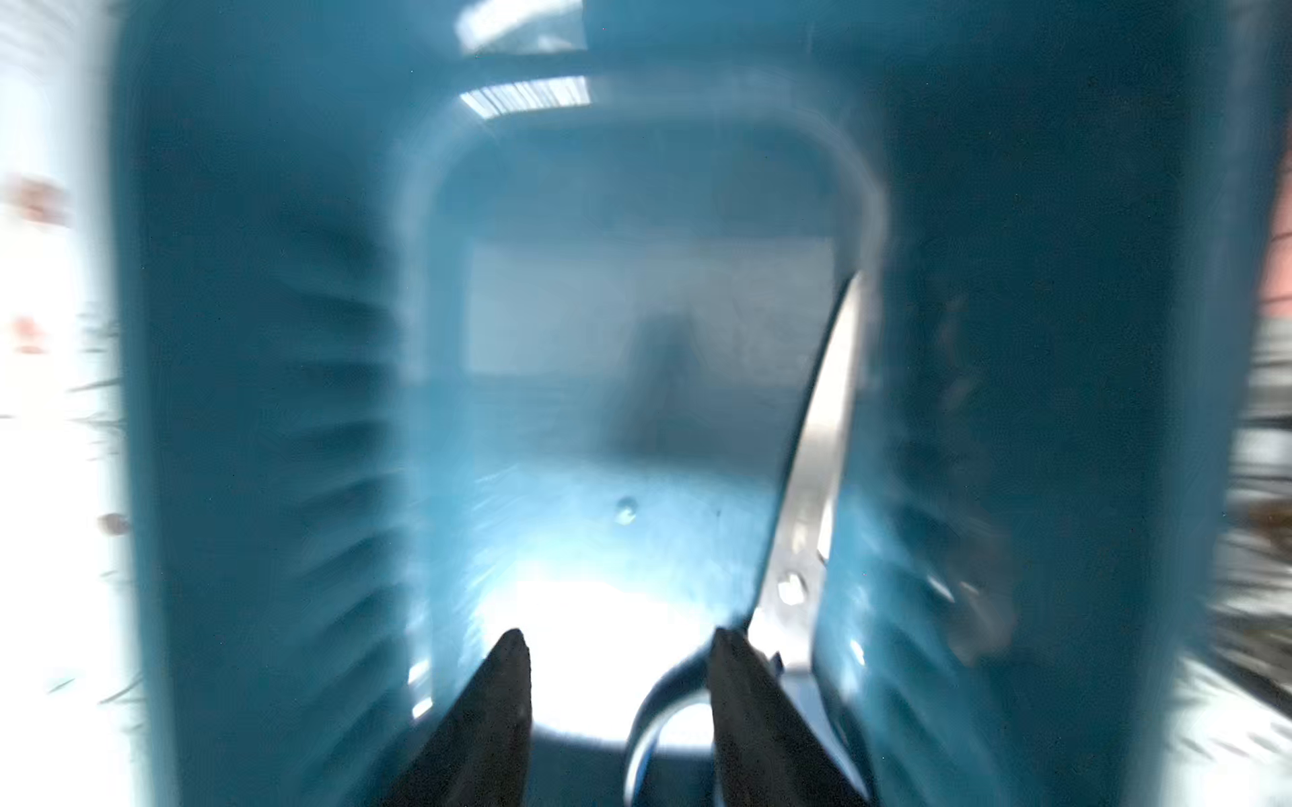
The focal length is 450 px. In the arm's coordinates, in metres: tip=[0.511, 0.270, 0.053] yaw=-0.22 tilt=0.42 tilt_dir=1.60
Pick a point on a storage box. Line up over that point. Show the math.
Storage box: pixel (244, 419)
Where the gripper would land: (643, 578)
Error right in the picture ~ -0.077 m
Error up in the picture ~ 0.046 m
Picture right, in the arm's axes = (cos(yaw), sin(yaw)) = (cos(-0.22), sin(-0.22)) = (0.976, -0.218)
Picture up, in the arm's axes = (-sin(yaw), cos(yaw)) = (0.218, 0.976)
Move = error right * picture right + error up * picture up = -0.077 * (0.976, -0.218) + 0.046 * (0.218, 0.976) = (-0.065, 0.062) m
New position = tip + move = (0.511, 0.270) + (-0.065, 0.062) = (0.446, 0.332) m
Distance to move = sqrt((-0.065)**2 + 0.062**2) = 0.090 m
Lined up already (within 0.02 m)? 0.090 >= 0.02, so no
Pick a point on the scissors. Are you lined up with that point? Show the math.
Scissors: pixel (811, 454)
Where the gripper would land: (643, 578)
Error right in the picture ~ 0.046 m
Error up in the picture ~ 0.035 m
Picture right, in the arm's axes = (cos(yaw), sin(yaw)) = (cos(-0.22), sin(-0.22)) = (0.976, -0.218)
Picture up, in the arm's axes = (-sin(yaw), cos(yaw)) = (0.218, 0.976)
Move = error right * picture right + error up * picture up = 0.046 * (0.976, -0.218) + 0.035 * (0.218, 0.976) = (0.053, 0.024) m
New position = tip + move = (0.511, 0.270) + (0.053, 0.024) = (0.564, 0.294) m
Distance to move = sqrt(0.053**2 + 0.024**2) = 0.058 m
Lined up (within 0.02 m)? 0.058 >= 0.02, so no
